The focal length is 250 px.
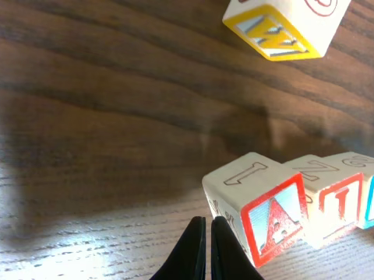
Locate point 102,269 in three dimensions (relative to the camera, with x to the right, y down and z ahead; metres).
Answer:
(-0.033, 0.051, 0.102)

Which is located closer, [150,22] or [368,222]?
[150,22]

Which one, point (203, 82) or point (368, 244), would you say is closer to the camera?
point (203, 82)

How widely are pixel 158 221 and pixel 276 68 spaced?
0.086 metres

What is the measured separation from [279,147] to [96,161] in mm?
85

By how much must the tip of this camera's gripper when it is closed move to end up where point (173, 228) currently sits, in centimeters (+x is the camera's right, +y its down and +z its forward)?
(-1.2, 0.5, 1.6)

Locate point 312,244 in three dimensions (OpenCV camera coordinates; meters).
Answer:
(0.056, 0.047, 0.108)

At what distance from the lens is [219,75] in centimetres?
10.4

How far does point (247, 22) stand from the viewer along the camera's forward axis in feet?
0.294

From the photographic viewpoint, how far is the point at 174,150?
4.06 inches

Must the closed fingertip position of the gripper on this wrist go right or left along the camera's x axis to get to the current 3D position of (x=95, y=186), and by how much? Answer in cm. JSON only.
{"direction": "left", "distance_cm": 4.0}

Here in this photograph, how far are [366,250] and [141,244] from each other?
181 millimetres

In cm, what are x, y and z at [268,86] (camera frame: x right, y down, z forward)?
(3.8, -2.5, 11.4)

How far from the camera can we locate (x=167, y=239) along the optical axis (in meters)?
0.111

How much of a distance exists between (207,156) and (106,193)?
43mm

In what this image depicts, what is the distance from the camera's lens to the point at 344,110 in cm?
13.9

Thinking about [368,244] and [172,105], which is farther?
[368,244]

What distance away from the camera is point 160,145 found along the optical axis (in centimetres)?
10.0

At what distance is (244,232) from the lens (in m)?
0.086

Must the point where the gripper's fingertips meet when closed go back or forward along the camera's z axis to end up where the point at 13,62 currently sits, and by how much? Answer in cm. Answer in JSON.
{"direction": "back", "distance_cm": 1.8}

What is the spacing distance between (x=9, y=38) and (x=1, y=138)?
0.030 metres

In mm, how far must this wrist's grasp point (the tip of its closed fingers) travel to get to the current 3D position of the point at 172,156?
31

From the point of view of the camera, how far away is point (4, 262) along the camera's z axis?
8.8cm

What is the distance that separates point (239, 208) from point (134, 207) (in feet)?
0.140

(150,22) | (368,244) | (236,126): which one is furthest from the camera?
(368,244)

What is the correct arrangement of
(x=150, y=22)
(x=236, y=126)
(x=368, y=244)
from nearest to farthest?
(x=150, y=22)
(x=236, y=126)
(x=368, y=244)

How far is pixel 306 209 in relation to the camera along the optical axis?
0.317 ft
